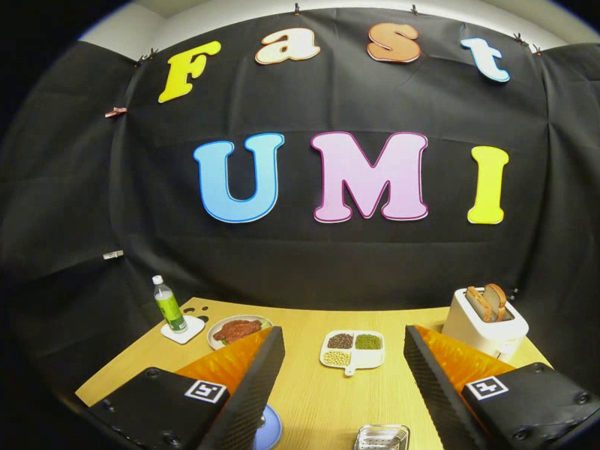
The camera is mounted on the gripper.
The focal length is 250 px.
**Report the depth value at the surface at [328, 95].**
71.0 cm.

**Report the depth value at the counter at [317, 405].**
36.7 cm.

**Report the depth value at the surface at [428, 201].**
69.7 cm.

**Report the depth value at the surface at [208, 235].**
88.9 cm.

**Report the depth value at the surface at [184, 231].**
91.2 cm.

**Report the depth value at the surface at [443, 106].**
63.2 cm.

